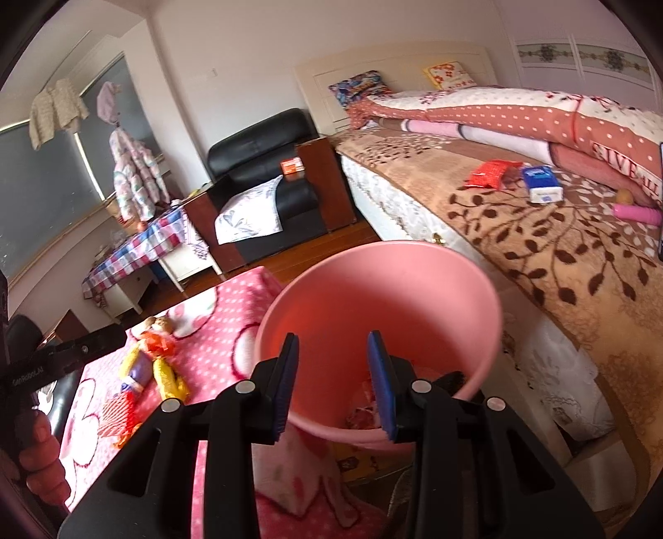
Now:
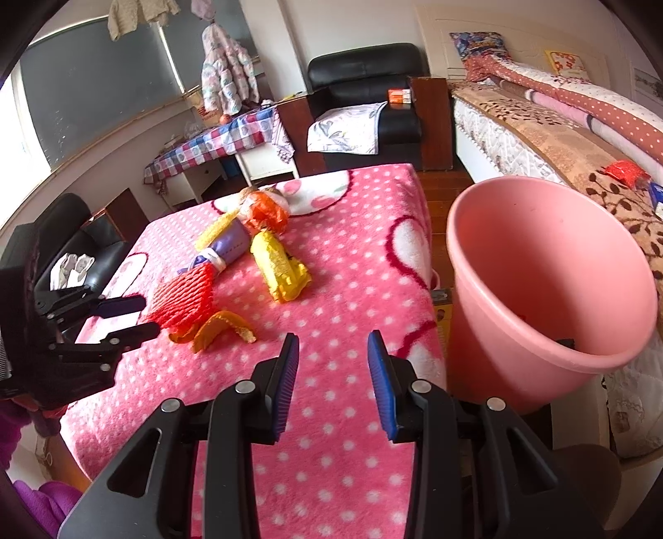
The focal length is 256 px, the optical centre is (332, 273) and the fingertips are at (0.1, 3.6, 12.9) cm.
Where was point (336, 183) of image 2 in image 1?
[208, 301]
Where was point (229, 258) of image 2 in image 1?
[143, 381]
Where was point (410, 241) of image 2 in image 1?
[245, 350]
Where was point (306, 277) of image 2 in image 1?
[185, 391]
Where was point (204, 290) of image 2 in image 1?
[128, 411]
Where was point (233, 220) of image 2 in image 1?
[138, 353]
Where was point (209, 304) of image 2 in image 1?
[133, 420]
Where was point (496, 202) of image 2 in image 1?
[326, 284]
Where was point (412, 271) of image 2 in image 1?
[243, 376]
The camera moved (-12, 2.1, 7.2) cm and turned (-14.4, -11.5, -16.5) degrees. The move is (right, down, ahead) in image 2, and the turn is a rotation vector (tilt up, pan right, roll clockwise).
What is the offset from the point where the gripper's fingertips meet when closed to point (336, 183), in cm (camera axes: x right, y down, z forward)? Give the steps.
Match in image 1: (208, 301)
Lens distortion: too large to triangulate
Depth by eye ≈ 33.5 cm
Right of the camera ≈ 0.5 cm
Down from the camera ≈ -12.3 cm
Offset = (right, down, depth) − fingertips = (0.5, -12.3, 33.5) − (0.1, 3.6, 12.9) = (0.4, -15.9, 20.6) cm
Would closing now pinch that exact spot? no
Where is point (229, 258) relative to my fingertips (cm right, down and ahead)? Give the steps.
Match in image 1: (143, 381)
Lens distortion: too large to triangulate
Depth by eye ≈ 26.9 cm
Right of the camera ≈ -11.5 cm
Down from the camera ≈ -1.7 cm
Offset = (right, down, depth) − fingertips = (-11.5, -1.7, 26.9) − (0.1, 3.6, 12.9) = (-11.6, -5.3, 14.0) cm
Would closing now pinch that exact spot? no
